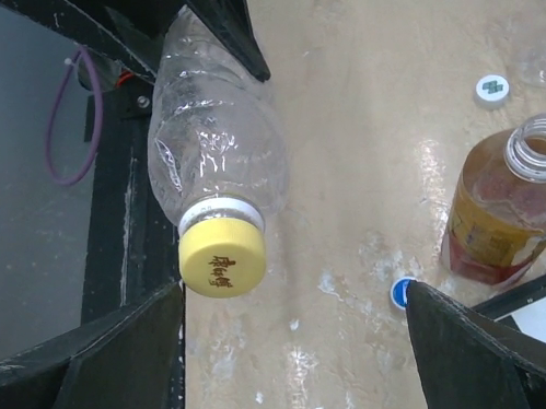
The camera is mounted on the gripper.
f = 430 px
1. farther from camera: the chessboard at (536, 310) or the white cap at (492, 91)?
white cap
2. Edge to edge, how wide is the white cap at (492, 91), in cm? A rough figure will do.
3
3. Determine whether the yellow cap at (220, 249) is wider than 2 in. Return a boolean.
false
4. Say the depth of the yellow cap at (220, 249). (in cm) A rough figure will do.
14
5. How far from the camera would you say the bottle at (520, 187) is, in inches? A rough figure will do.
9
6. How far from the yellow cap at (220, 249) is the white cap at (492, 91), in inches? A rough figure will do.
14
